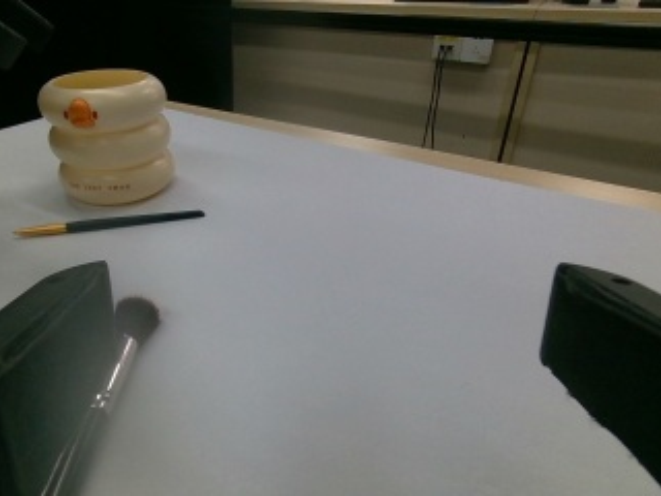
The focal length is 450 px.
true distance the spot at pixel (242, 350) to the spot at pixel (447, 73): 143cm
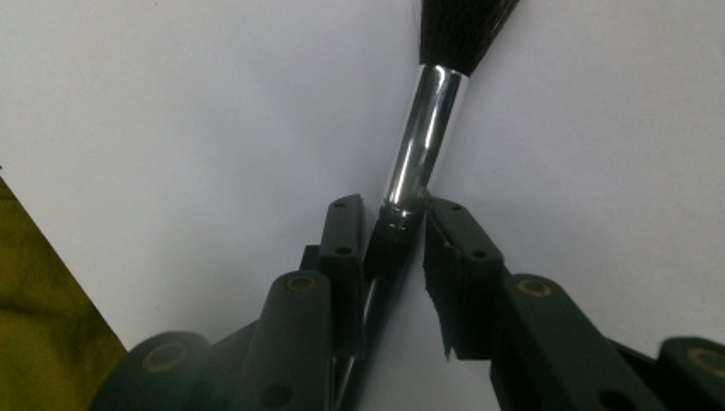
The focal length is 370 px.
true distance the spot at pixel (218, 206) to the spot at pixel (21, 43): 9cm
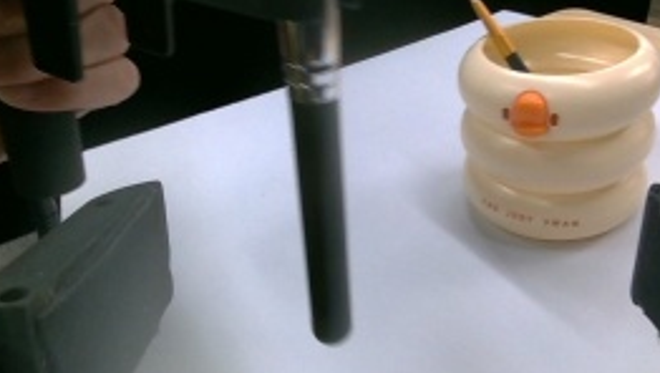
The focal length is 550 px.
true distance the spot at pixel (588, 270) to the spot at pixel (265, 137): 28cm
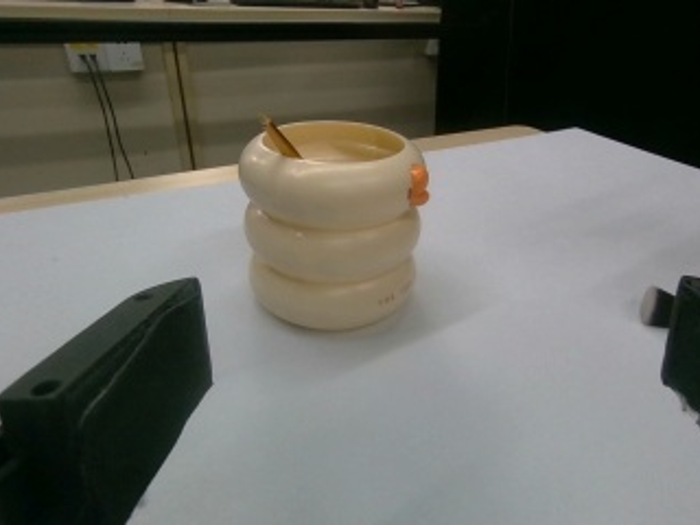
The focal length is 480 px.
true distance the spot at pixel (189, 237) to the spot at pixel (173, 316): 31cm
